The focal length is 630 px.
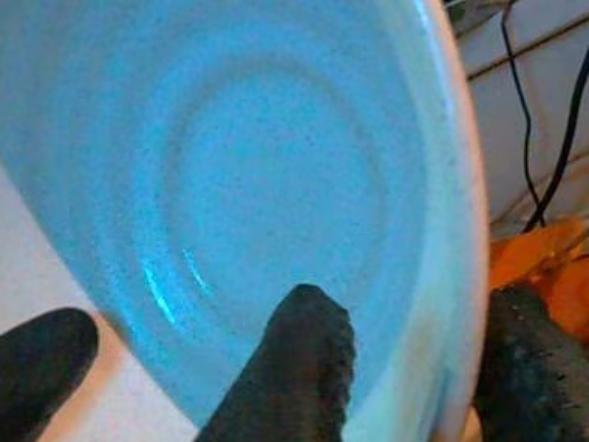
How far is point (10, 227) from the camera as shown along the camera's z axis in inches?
7.68

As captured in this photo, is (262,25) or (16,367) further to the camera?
(16,367)

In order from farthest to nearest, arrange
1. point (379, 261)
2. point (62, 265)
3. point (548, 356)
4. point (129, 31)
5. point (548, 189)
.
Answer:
point (548, 189), point (62, 265), point (129, 31), point (379, 261), point (548, 356)

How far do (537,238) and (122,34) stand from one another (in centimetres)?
36.1

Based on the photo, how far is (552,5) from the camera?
47.1 cm

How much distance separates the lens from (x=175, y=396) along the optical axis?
0.609 feet

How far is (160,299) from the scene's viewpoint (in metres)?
0.192

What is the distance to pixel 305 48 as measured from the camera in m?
0.135

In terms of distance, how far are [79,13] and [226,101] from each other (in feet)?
0.157

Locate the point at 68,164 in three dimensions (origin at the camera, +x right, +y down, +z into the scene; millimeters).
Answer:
(-66, -16, 192)

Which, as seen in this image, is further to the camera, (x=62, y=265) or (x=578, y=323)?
(x=578, y=323)

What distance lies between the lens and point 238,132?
0.159 meters

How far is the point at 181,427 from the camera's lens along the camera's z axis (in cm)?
18.2

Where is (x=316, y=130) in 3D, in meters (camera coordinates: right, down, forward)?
(0.005, -0.020, 0.141)

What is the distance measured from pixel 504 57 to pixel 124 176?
16.38 inches

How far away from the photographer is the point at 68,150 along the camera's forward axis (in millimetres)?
191

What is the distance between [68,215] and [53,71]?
0.137 ft

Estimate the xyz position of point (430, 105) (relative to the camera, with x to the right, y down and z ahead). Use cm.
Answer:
(1.5, -1.3, 7.0)

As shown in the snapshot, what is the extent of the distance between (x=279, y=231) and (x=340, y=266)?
0.077 feet

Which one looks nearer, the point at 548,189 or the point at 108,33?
the point at 108,33

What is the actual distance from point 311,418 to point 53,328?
0.455ft

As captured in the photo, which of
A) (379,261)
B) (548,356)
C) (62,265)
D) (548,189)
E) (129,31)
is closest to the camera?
(548,356)

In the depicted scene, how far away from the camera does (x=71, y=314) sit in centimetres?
19.0
